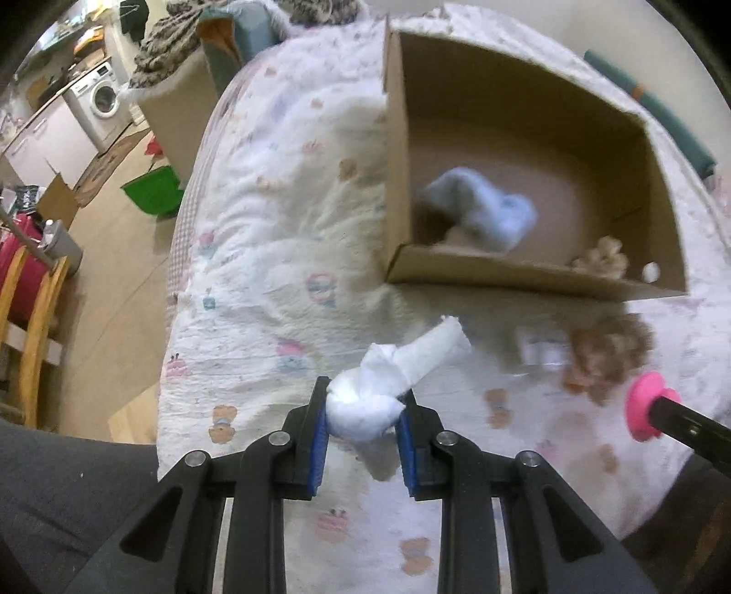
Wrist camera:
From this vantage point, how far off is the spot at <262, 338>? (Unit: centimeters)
19.1 cm
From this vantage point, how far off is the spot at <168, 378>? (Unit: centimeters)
17.8 cm
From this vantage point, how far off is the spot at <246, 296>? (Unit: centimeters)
19.7 cm
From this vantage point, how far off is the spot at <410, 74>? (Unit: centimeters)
18.1 cm
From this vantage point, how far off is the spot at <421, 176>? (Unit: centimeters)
24.0 cm
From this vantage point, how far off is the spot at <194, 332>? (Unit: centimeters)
18.8 cm
